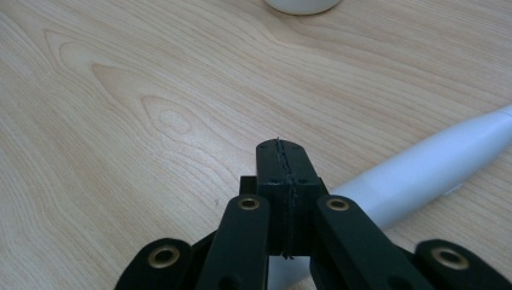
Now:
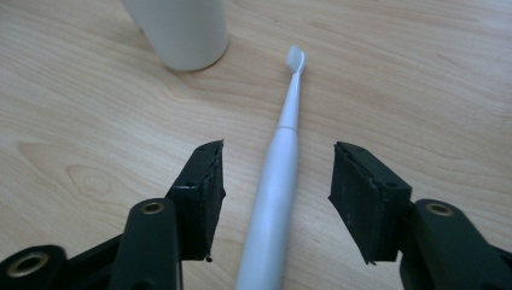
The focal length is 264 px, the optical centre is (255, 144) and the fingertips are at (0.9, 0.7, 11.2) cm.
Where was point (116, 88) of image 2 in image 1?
[207, 23]
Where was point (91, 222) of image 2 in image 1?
[163, 162]
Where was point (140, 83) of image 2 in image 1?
[236, 21]
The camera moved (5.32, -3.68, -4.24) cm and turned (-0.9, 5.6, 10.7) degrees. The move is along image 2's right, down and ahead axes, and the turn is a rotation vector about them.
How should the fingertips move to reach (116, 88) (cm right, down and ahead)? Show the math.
In image 1: (207, 23)
Lens distortion: small
Without the rotation = (207, 23) rotated by (0.9, -5.6, -10.7) degrees = (156, 28)
Disparity in y = 28 − 88 = -60 px
Pixels from centre = 28 − 144 = -116 px
Depth = (focal length × move down − pixels from centre × move ahead) ÷ disparity = (264 × (-3.68) − (-116) × (-4.24)) ÷ (-60) = (-971.52 − 491.84) ÷ (-60) = -1463.36 ÷ (-60) = 24.4 cm
Right of the camera = (x − centre x) × depth ÷ focal length = (116 − 255) × 24.4 ÷ 264 = -12.8 cm
Down from the camera = (y − centre y) × depth ÷ focal length = (88 − 144) × 24.4 ÷ 264 = -5.2 cm
Offset = (right, down, depth) − fingertips = (-12.8, -5.2, 24.4) − (0.9, 0.7, 11.2) = (-13.7, -5.9, 13.2) cm
Would closing now pinch that exact spot? no
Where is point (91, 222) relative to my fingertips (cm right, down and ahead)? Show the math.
In image 1: (163, 162)
Lens distortion: small
Without the rotation = (163, 162) rotated by (0.9, -5.6, -10.7) degrees = (138, 178)
Disparity in x = 138 − 91 = 47 px
Pixels from centre = 138 − 255 = -117 px
Depth = (focal length × move right − pixels from centre × move ahead) ÷ disparity = (264 × 5.32 − (-117) × (-4.24)) ÷ 47 = (1404.48 − 496.08) ÷ 47 = 908.4 ÷ 47 = 19.3 cm
Right of the camera ≈ -12.2 cm
Down from the camera ≈ 5.8 cm
Offset = (right, down, depth) − fingertips = (-12.2, 5.8, 19.3) − (0.9, 0.7, 11.2) = (-13.1, 5.1, 8.1) cm
Would closing now pinch that exact spot? no
